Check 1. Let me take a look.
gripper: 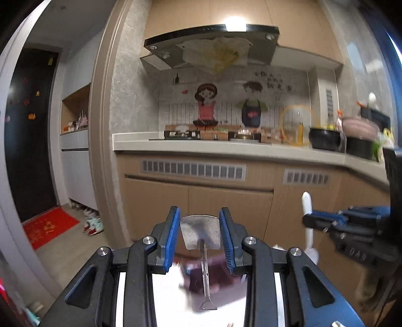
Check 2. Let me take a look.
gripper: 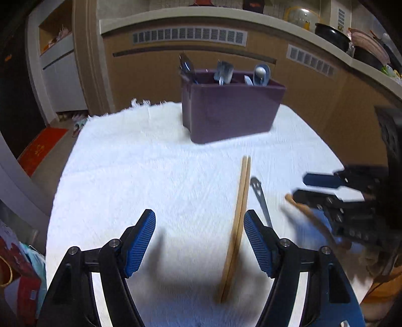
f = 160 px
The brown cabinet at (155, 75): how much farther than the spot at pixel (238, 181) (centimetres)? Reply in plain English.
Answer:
Depth difference is 49.4 cm.
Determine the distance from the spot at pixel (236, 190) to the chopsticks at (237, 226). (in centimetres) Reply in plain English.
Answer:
Around 5.2 cm.
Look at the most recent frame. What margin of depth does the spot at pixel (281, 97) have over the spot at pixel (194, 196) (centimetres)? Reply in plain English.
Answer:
It's 4.3 cm deeper.
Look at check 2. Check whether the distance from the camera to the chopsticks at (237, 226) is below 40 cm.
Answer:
yes
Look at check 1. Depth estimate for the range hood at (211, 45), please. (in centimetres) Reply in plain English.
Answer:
That's 80.4 cm.
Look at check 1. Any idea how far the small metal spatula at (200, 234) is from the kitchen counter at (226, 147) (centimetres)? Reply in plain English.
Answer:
I'd say 60.5 cm.
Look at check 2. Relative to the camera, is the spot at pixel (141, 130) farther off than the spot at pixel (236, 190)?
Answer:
yes
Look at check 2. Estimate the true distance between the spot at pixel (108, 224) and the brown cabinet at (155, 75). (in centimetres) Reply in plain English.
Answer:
Estimated: 81.2 cm.
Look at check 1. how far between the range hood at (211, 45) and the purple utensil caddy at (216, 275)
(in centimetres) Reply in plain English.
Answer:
Around 121.2 cm.
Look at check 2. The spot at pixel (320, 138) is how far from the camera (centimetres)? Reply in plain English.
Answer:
31.4 cm from the camera.
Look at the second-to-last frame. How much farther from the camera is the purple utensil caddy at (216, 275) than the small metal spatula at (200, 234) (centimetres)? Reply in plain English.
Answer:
Something like 16.9 cm.
